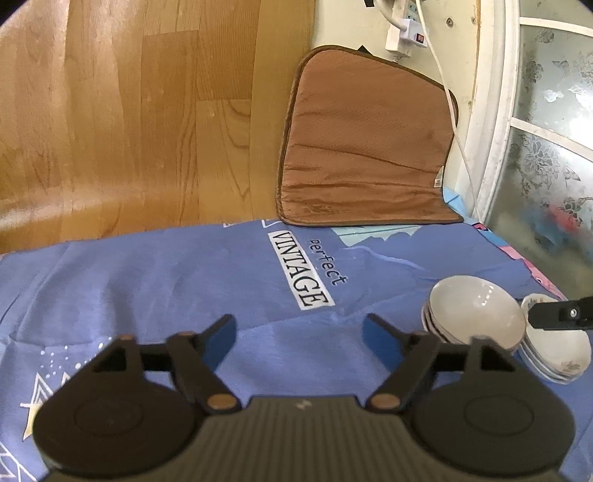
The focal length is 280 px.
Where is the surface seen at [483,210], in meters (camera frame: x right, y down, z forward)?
(0.449, -0.110, 0.579)

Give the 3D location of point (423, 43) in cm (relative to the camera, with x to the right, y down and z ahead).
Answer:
(20.5, -36.3, 33.7)

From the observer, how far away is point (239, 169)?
0.440 metres

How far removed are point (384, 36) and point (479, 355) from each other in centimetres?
52.7

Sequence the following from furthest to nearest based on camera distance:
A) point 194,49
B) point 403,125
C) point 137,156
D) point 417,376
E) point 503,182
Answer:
point 503,182, point 403,125, point 137,156, point 194,49, point 417,376

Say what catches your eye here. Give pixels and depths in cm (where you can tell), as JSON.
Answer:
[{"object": "frosted glass door", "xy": [548, 148]}, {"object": "bowls", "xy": [474, 315], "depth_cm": 20.2}]

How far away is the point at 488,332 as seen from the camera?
0.602 ft

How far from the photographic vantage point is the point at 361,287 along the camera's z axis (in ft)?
0.946

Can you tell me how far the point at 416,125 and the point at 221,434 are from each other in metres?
0.561

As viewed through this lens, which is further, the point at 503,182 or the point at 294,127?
the point at 503,182

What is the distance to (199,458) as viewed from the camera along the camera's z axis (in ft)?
0.120

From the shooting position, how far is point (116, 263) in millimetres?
286

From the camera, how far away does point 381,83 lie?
400mm

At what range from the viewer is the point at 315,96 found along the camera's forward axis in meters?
0.392

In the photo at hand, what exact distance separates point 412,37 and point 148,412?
1.724 ft

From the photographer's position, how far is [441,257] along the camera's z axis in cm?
34.6

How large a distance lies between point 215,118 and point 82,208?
28.1cm

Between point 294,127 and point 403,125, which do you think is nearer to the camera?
point 294,127
